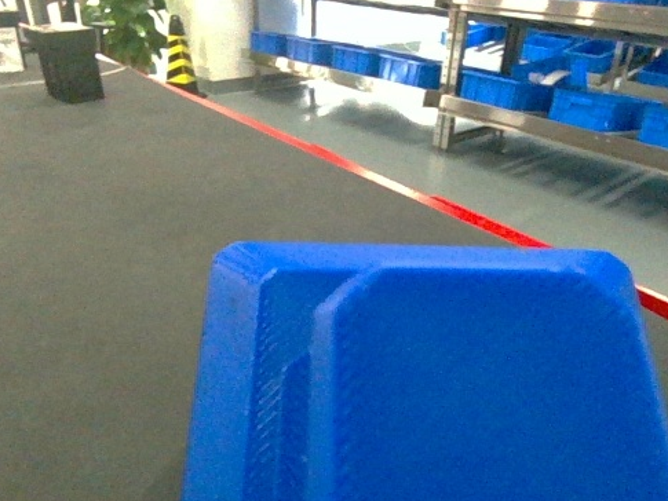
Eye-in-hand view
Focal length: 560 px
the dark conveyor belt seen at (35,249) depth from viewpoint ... 59.1 centimetres
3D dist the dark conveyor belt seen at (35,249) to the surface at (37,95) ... 72.3 centimetres
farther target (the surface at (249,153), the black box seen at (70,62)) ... The black box seen at (70,62)
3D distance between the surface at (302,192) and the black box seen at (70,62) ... 64.2 centimetres
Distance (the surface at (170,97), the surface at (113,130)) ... 23.7 centimetres
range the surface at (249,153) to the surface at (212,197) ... 18.2 centimetres
